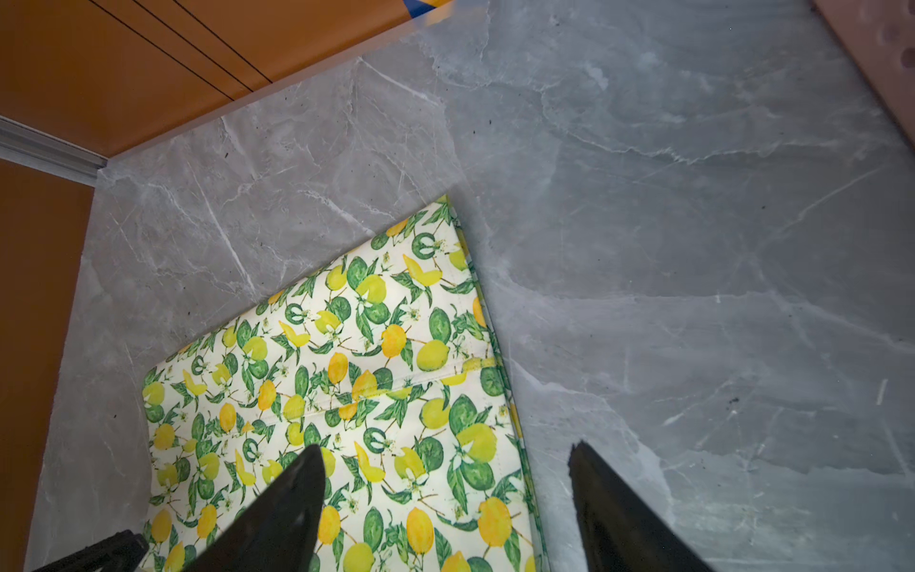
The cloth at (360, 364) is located 0.18 metres from the end effector's fingertips.
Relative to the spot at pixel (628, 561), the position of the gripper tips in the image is higher.
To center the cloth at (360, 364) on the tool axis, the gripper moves 0.07 metres left and 0.08 metres down.
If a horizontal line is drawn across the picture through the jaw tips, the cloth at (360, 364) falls above it.
